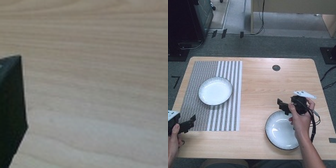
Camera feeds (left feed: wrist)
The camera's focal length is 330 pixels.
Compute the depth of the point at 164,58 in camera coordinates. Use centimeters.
Approximately 20.6 centimeters.
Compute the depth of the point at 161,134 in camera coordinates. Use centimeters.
Approximately 18.5 centimeters.
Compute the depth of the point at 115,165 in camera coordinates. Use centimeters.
Approximately 18.4 centimeters.
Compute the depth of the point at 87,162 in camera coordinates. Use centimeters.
Approximately 18.9 centimeters.
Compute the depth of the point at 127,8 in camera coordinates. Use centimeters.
Approximately 23.5 centimeters.
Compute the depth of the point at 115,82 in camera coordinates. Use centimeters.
Approximately 20.8 centimeters.
